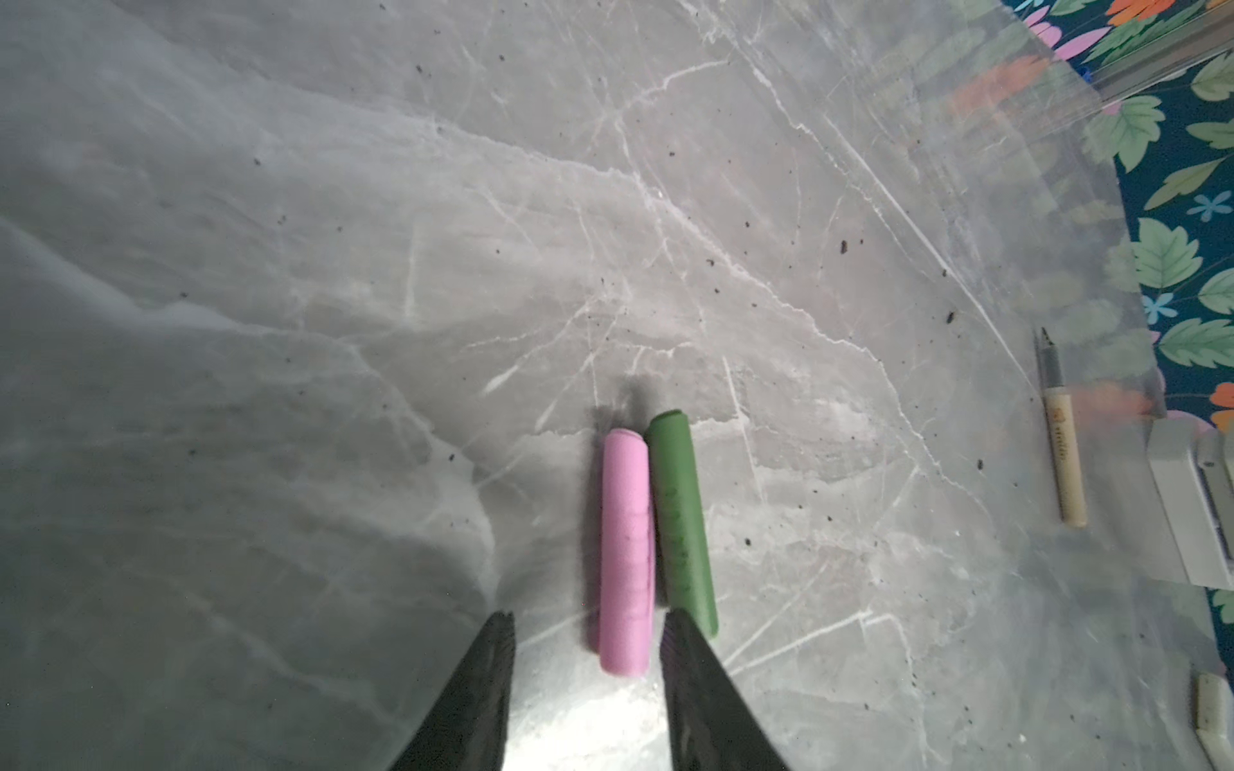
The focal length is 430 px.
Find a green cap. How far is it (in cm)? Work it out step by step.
Position in the image: (682, 521)
Opposite edges: (656, 529), (705, 522)
Apparent size = √((705 - 656)² + (529 - 522)²) = 49 px
Actual size ≈ 1.4 cm
Distance from the camera = focal length · actual size / apparent size = 430 · 1.4 / 49 = 12.3 cm
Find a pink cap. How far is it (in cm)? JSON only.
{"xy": [627, 554], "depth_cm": 11.3}
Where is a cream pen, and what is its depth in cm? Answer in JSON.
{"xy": [1065, 460], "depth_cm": 27.7}
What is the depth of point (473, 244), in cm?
11.6
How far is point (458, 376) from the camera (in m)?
0.110
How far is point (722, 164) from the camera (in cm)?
16.8
